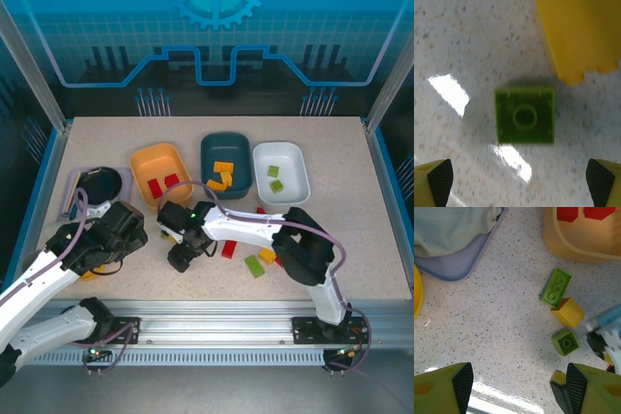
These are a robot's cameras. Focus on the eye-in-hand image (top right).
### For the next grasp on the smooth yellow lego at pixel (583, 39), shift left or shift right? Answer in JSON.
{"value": "right"}

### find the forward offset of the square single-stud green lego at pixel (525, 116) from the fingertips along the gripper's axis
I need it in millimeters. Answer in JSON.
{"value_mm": 14}

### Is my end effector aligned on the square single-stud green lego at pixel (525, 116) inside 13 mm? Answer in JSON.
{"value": false}

